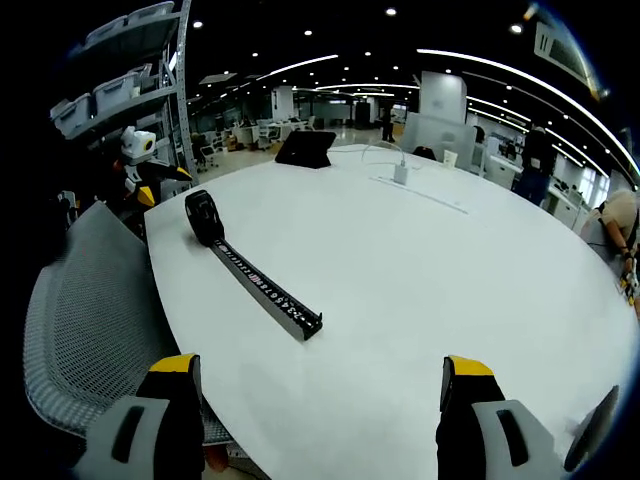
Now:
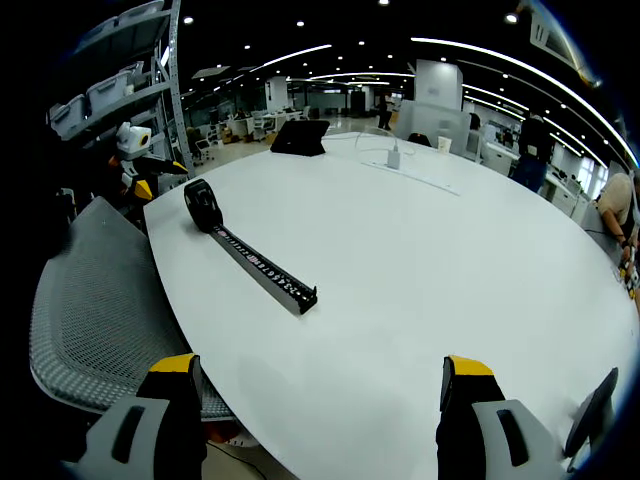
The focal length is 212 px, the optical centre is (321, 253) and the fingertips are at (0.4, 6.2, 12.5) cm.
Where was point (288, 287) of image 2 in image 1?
[292, 311]
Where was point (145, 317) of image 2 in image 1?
[140, 335]
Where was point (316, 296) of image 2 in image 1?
[322, 322]
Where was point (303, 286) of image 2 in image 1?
[308, 311]
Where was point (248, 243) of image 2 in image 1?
[250, 261]
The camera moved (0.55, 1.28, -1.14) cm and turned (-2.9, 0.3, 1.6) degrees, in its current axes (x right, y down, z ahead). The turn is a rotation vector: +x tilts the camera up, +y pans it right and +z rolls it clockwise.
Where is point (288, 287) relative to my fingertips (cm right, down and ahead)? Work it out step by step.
Match in image 1: (292, 311)
Lens distortion: too large to triangulate
Depth by eye ~ 23.1 cm
Right of the camera = (x - centre x) * depth / focal length = (288 - 321) * 23.1 / 212 = -3.6 cm
Down from the camera = (y - centre y) * depth / focal length = (287 - 253) * 23.1 / 212 = 3.7 cm
Offset = (right, down, depth) - fingertips = (-3.6, 3.7, 23.1) - (0.4, 6.2, 12.5) = (-4.0, -2.5, 10.6) cm
Is that point where the fingertips would close? no
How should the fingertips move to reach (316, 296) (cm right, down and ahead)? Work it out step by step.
Match in image 1: (322, 322)
Lens distortion: too large to triangulate
Depth by eye ~ 22.1 cm
Right of the camera = (x - centre x) * depth / focal length = (316 - 321) * 22.1 / 212 = -0.5 cm
Down from the camera = (y - centre y) * depth / focal length = (296 - 253) * 22.1 / 212 = 4.5 cm
Offset = (right, down, depth) - fingertips = (-0.5, 4.5, 22.1) - (0.4, 6.2, 12.5) = (-0.9, -1.7, 9.6) cm
Is that point where the fingertips would close? no
